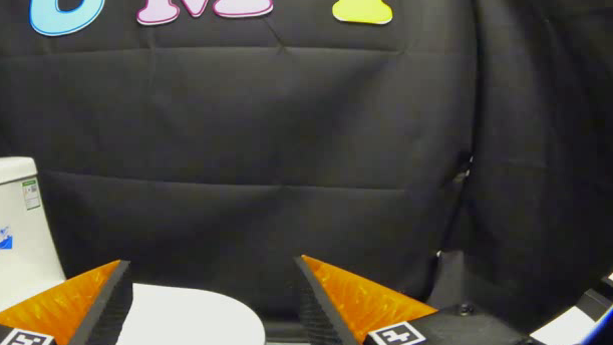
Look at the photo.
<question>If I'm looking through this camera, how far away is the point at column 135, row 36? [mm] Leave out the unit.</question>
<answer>690</answer>
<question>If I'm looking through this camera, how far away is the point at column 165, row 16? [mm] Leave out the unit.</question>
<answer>695</answer>
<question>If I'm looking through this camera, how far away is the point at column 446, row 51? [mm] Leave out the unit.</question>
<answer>755</answer>
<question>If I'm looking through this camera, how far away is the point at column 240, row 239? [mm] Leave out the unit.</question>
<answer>806</answer>
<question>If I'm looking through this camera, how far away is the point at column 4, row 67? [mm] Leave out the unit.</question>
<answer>647</answer>
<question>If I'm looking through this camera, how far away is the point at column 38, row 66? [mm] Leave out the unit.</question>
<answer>666</answer>
